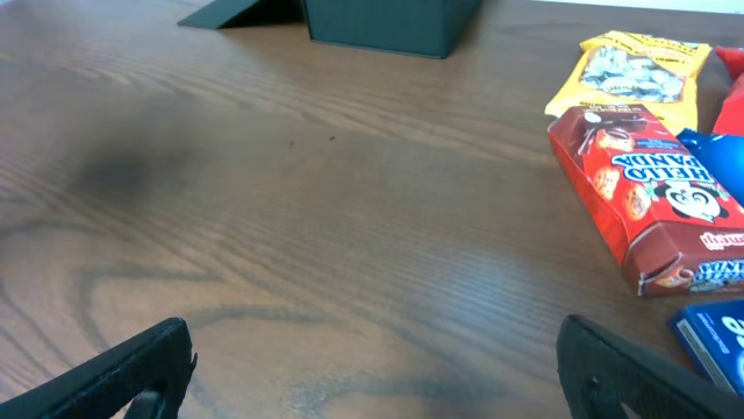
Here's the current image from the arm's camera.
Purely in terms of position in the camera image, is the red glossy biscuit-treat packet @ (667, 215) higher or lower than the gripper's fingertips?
higher
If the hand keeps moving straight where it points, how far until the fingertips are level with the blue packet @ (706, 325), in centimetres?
7.8 centimetres
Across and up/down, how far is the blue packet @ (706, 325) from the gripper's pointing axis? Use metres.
right 0.171 metres, then down 0.062 metres
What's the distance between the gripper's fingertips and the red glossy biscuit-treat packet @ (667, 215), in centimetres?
20.2 centimetres
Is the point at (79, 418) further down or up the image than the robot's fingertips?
down
